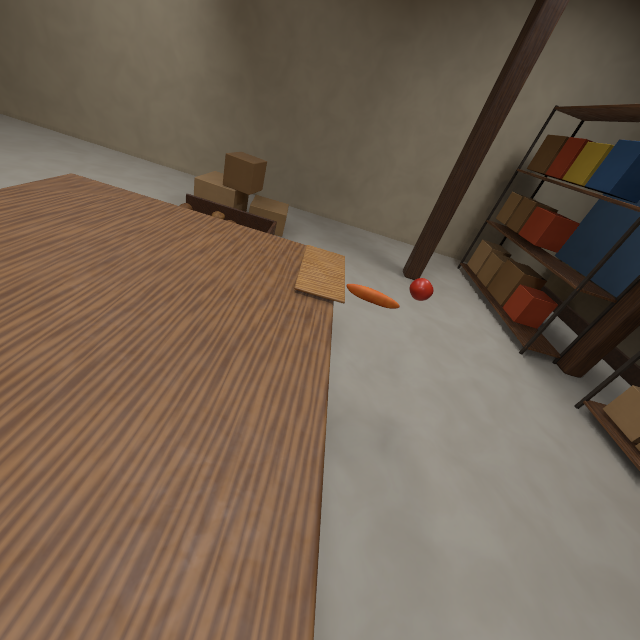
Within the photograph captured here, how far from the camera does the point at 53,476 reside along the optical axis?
526 millimetres

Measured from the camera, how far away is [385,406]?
6.470ft

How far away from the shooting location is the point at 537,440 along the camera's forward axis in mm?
2130

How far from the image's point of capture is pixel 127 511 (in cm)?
51.7

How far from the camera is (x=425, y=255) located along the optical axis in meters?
3.658

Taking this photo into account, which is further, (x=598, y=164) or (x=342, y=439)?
(x=598, y=164)

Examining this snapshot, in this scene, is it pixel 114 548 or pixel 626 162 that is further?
pixel 626 162

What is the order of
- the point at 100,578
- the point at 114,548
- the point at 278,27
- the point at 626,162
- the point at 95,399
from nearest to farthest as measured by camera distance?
the point at 100,578, the point at 114,548, the point at 95,399, the point at 626,162, the point at 278,27

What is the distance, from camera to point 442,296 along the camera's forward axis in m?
3.718

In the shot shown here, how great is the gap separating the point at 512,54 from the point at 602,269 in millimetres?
2882

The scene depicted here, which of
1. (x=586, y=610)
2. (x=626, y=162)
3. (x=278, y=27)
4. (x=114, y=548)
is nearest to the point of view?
(x=114, y=548)

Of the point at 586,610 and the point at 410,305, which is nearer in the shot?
the point at 586,610

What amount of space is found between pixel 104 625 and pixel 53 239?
3.793 ft

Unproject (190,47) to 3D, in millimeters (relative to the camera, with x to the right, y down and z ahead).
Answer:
(-1656, -3484, 3879)

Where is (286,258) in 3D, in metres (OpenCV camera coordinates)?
(-0.164, -0.301, 1.486)

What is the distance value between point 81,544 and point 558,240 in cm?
433.6

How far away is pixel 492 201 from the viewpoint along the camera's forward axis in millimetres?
4655

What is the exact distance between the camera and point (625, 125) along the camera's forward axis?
4.023 metres

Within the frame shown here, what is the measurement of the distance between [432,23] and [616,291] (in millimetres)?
3905

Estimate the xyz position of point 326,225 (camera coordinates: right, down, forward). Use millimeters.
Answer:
(99, -1446, 4643)

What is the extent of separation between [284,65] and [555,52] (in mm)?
3319

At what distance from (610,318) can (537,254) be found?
3.182 ft

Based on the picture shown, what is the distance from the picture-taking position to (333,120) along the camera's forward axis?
421.2cm
